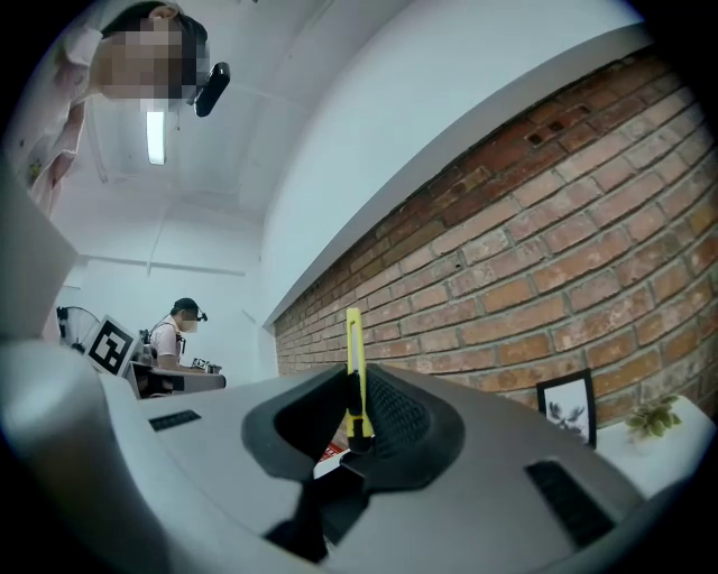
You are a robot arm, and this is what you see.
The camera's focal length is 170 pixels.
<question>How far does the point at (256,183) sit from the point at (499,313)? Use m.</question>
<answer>2.64</answer>
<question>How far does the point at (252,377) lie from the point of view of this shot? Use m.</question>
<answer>1.53</answer>
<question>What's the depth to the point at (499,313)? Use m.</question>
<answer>0.30</answer>
